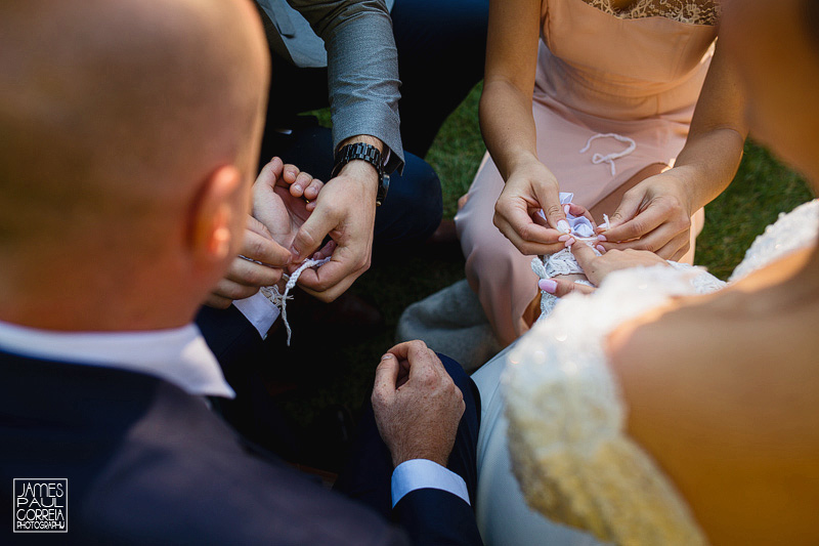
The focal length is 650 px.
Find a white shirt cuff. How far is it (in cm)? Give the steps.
Pixel: (426, 479)
Edge pixels: (392, 477), (466, 483)
Size in the image = √((466 − 392)² + (483 − 477)²) = 74 px
Actual size ≈ 7.5 cm
Depth = focal length × actual size ÷ size in the image = 650 × 7.5 ÷ 74 = 65.9 cm
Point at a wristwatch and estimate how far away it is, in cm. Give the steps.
Pixel: (369, 158)
Edge pixels: (342, 147), (388, 186)
Size in the image = √((388 − 342)² + (186 − 147)²) = 60 px
Actual size ≈ 8.0 cm
Depth = focal length × actual size ÷ size in the image = 650 × 8.0 ÷ 60 = 86.7 cm
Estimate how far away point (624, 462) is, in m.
0.475
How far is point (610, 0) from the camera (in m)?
0.885
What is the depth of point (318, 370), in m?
1.121
